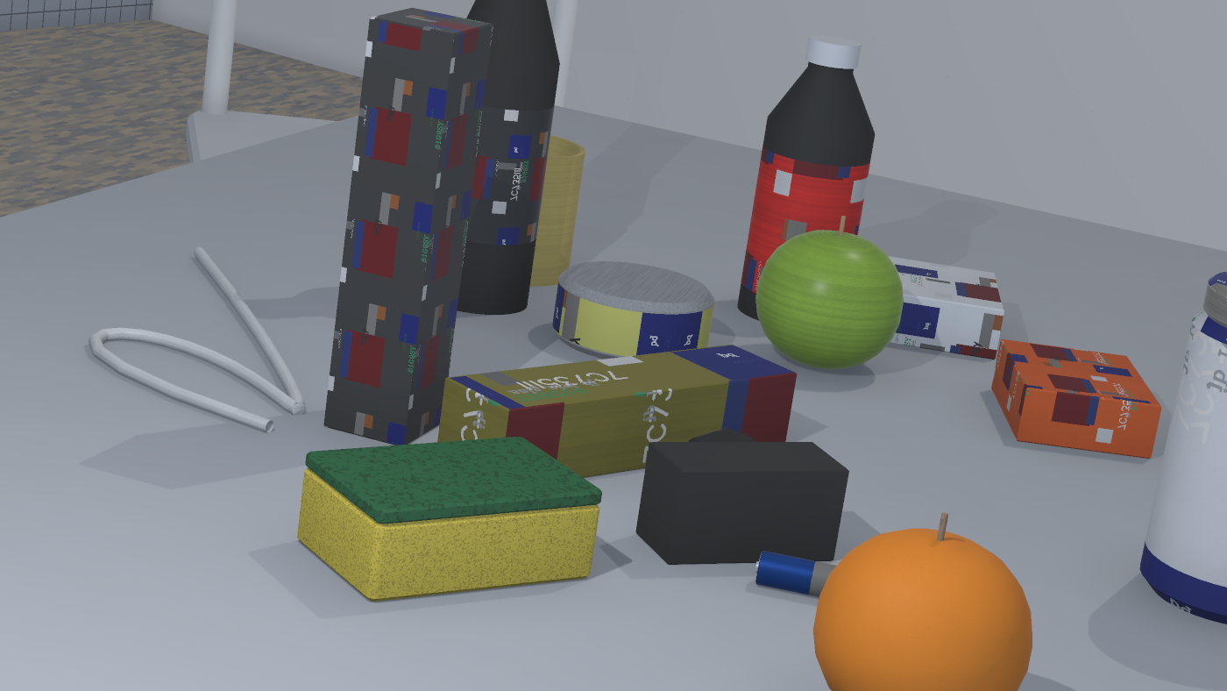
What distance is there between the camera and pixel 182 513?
103.7 centimetres

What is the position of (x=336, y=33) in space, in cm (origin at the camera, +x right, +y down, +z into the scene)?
(-60.7, -68.2, 550.9)

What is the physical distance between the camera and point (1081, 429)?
1292 millimetres

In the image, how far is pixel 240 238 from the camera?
4.793 feet

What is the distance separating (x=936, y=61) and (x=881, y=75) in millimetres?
120

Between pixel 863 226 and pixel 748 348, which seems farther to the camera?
pixel 863 226

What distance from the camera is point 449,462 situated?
1026 millimetres

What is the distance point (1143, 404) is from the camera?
1.29m

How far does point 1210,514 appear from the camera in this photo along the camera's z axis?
1070 millimetres

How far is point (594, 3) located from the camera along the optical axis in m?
5.12

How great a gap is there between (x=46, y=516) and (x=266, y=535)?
3.48 inches

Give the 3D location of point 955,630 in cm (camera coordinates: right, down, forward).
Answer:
(12.1, 10.1, 88.7)

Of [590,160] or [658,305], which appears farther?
[590,160]

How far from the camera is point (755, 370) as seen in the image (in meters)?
1.21

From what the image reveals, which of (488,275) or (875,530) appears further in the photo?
(488,275)

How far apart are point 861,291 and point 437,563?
0.42m

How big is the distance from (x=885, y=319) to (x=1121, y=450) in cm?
14.3
